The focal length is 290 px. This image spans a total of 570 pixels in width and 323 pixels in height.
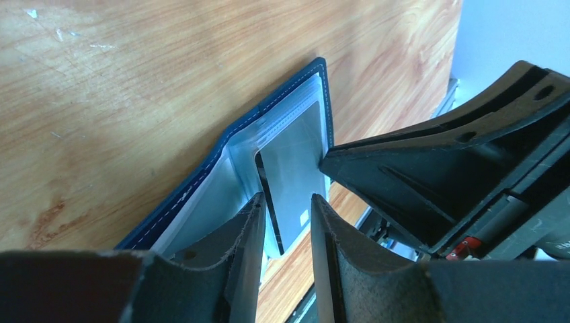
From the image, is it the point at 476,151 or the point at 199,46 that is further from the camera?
the point at 476,151

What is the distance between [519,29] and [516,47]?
25 millimetres

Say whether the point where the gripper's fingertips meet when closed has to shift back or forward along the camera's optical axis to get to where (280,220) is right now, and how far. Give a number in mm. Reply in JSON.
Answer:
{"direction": "forward", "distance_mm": 23}

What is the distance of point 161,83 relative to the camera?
107 mm

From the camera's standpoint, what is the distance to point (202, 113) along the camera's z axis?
0.410 feet

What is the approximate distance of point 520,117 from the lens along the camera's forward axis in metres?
0.12

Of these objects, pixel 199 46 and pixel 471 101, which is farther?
pixel 471 101

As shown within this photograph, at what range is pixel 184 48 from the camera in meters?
0.11

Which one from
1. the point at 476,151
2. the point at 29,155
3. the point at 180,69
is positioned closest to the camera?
the point at 29,155

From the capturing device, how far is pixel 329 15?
17.5cm

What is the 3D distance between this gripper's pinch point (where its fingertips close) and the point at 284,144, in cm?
2.9

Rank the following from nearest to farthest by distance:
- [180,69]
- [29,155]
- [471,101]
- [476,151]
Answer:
[29,155], [180,69], [476,151], [471,101]

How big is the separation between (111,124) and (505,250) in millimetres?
178

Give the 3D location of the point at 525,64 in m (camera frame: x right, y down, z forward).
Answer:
(0.120, -0.051, 0.147)

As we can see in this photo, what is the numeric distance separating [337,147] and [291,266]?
0.11 m

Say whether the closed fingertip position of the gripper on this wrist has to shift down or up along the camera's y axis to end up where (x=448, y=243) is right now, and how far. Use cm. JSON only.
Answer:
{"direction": "down", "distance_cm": 2.5}

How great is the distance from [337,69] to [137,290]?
193 millimetres

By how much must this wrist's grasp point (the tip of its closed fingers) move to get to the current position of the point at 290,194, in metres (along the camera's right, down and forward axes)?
(0.001, 0.000, 0.024)

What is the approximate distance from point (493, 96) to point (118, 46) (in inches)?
6.70

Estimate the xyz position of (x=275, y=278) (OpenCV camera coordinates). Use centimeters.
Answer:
(-1.1, 8.6, 21.8)

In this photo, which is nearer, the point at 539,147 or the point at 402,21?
the point at 539,147

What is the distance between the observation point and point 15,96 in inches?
3.03

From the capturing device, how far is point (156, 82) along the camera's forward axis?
4.15 inches

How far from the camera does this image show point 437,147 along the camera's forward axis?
0.14 meters

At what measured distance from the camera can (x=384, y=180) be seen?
167 mm

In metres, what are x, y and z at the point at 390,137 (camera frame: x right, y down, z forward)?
(0.059, -0.016, 0.170)

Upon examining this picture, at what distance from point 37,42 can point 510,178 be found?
7.04 inches
